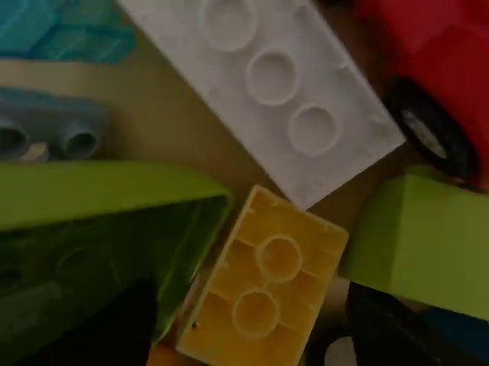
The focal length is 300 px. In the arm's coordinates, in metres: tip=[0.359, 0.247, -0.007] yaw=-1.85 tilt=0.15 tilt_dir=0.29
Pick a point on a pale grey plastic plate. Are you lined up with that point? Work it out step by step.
Pale grey plastic plate: at (302, 115)
Spot straight below the gripper: (252, 293)
Error right in the picture ≈ 0.013 m
Error up in the picture ≈ 0.056 m
Picture right, in the arm's axes = (cos(yaw), sin(yaw)) = (cos(-1.85), sin(-1.85)) = (-0.276, -0.961)
Picture up, in the arm's axes = (-sin(yaw), cos(yaw)) = (0.961, -0.276)
Move = error right * picture right + error up * picture up = 0.013 * (-0.276, -0.961) + 0.056 * (0.961, -0.276) = (0.050, -0.028) m
New position = tip + move = (0.359, 0.247) + (0.050, -0.028) = (0.409, 0.219) m
Length of the move = sqrt(0.050^2 + (-0.028)^2) = 0.057 m
Lined up (within 0.02 m)? 0.057 >= 0.02, so no
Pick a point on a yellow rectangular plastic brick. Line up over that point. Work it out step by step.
Yellow rectangular plastic brick: at (279, 258)
Spot straight below the gripper: (252, 293)
Error right in the picture ≈ 0.009 m
Error up in the picture ≈ 0.012 m
Picture right, in the arm's axes = (cos(yaw), sin(yaw)) = (cos(-1.85), sin(-1.85)) = (-0.276, -0.961)
Picture up, in the arm's axes = (-sin(yaw), cos(yaw)) = (0.961, -0.276)
Move = error right * picture right + error up * picture up = 0.009 * (-0.276, -0.961) + 0.012 * (0.961, -0.276) = (0.009, -0.012) m
New position = tip + move = (0.359, 0.247) + (0.009, -0.012) = (0.368, 0.235) m
Length of the move = sqrt(0.009^2 + (-0.012)^2) = 0.015 m
Lined up to begin with (within 0.02 m)? 0.015 < 0.02, so yes
